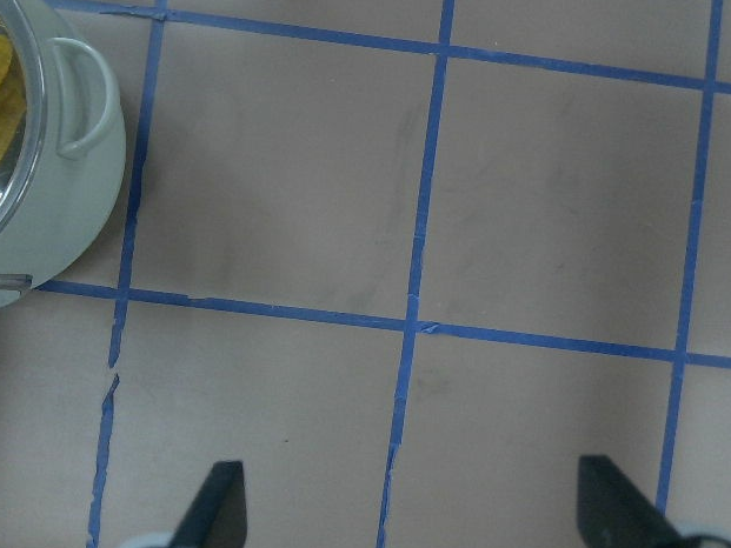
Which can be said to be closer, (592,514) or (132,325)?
(592,514)

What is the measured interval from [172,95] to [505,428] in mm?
400

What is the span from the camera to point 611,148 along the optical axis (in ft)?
1.540

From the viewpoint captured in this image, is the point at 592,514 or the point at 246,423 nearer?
the point at 592,514

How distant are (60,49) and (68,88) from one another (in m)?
0.024

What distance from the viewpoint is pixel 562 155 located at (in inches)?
18.44

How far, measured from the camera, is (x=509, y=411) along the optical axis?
0.470 meters

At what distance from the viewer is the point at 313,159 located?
46.3cm

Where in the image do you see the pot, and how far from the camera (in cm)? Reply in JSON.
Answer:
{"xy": [60, 191], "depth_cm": 35.6}

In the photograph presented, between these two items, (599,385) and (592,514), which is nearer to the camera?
(592,514)

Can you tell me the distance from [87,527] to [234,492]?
0.418m

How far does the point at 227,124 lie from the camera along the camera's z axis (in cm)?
46.1

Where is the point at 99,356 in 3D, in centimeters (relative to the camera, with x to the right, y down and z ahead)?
(-22.4, 7.0, 46.1)

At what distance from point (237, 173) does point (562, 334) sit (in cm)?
31.0

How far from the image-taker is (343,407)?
0.467m

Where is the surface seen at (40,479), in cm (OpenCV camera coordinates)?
(-27.5, 17.4, 46.1)

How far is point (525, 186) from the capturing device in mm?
468

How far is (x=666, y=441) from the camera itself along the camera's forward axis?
474 millimetres
